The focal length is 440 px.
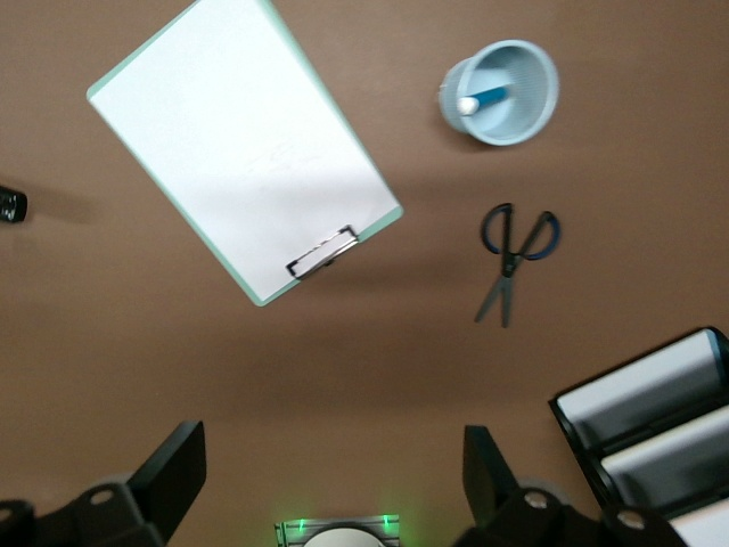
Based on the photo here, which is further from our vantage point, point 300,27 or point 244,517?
point 244,517

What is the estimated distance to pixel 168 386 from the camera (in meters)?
0.602

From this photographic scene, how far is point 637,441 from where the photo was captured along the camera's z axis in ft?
1.682

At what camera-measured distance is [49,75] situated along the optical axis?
1.555 feet

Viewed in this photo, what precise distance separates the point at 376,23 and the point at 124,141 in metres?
0.310

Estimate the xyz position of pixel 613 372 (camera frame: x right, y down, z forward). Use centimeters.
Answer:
(33.6, 13.2, 59.8)

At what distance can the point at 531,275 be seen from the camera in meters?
0.561

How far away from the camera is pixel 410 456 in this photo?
2.133 feet

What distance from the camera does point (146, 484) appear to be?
11.3cm

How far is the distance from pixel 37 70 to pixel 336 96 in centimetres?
32.4

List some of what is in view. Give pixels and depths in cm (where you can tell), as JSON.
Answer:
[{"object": "light-blue mesh cup", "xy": [526, 108]}, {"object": "blue marker", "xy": [483, 99], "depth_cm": 46.4}]

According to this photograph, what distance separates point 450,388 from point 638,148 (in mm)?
380

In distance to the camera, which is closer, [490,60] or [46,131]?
[490,60]

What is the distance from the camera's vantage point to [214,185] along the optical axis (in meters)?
0.515

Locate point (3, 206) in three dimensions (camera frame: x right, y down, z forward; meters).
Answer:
(-0.417, -0.079, 0.501)

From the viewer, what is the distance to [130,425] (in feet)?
2.038

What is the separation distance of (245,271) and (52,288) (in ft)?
0.810

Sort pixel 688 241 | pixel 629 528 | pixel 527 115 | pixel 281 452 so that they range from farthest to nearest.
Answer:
pixel 281 452, pixel 688 241, pixel 527 115, pixel 629 528
